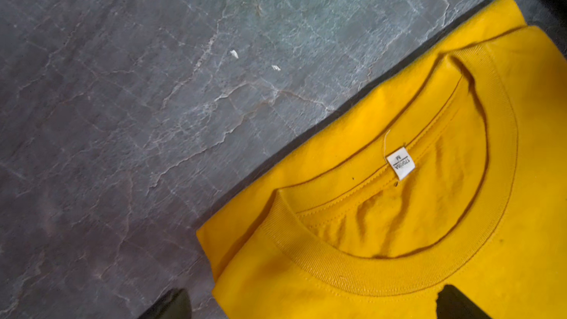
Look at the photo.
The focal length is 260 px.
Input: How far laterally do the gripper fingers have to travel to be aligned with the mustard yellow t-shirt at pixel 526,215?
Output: Should be 0.143 m right.
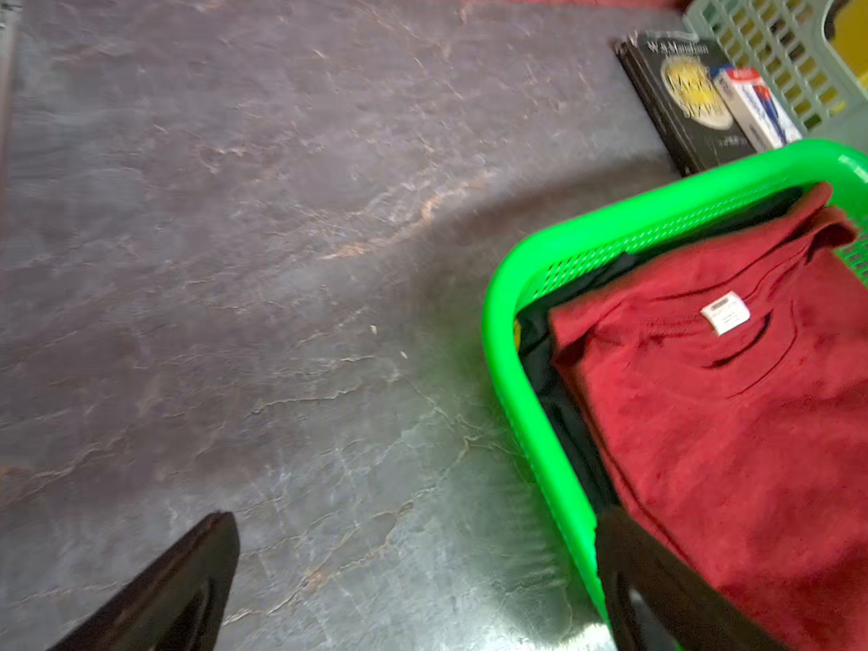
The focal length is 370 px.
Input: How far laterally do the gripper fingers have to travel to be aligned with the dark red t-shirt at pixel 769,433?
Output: Should be 0.249 m right.
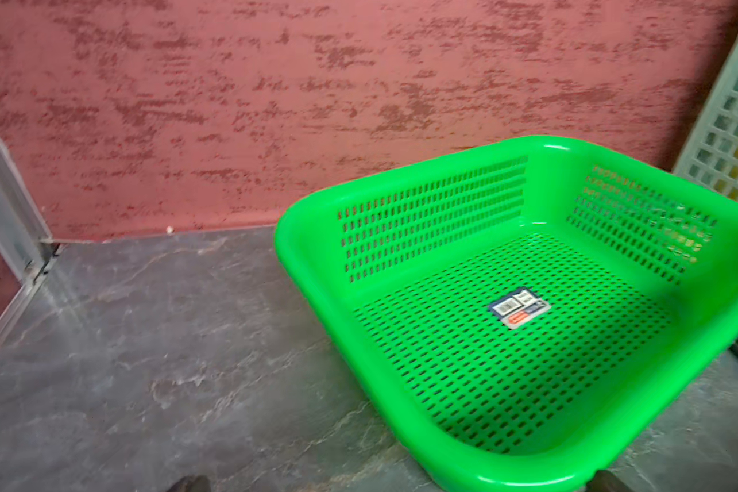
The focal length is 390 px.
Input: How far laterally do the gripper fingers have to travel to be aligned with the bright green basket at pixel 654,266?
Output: Should be 0.271 m right.
